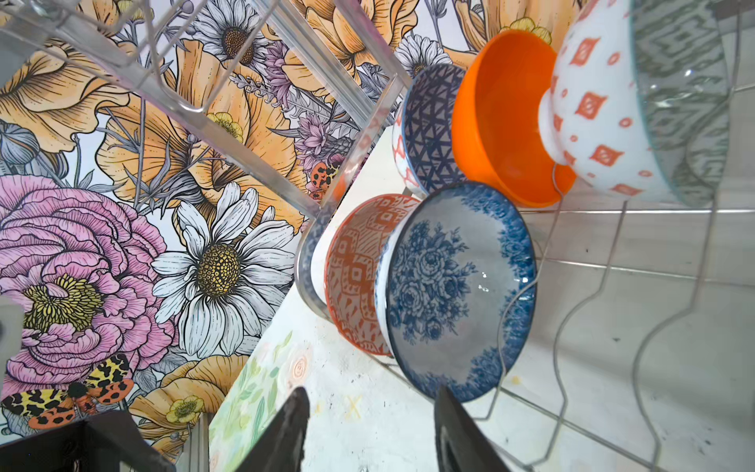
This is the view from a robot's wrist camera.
is the claw on the right of the blue-white floral bowl seen at (457, 259)? Yes or no? no
To come in line with the stationary gripper, must the plain orange bowl seen at (504, 61) move to the left? Yes or no? yes
Moving the plain orange bowl seen at (504, 61) toward the blue-white floral bowl seen at (457, 259): up or down, as seen in the picture? down
